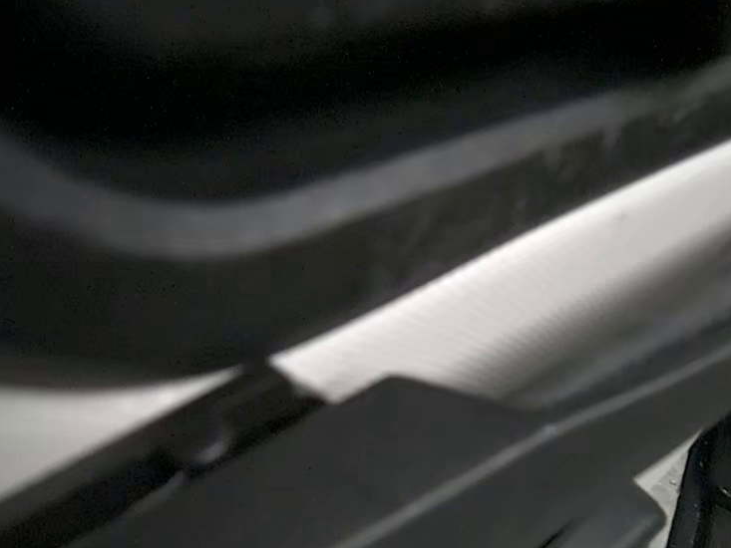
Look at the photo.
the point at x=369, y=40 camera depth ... 49 mm
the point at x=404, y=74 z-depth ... 52 mm
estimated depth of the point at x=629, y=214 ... 70 mm
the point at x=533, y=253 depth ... 65 mm
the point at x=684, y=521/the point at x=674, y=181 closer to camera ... The point at x=674, y=181
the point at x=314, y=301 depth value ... 52 mm
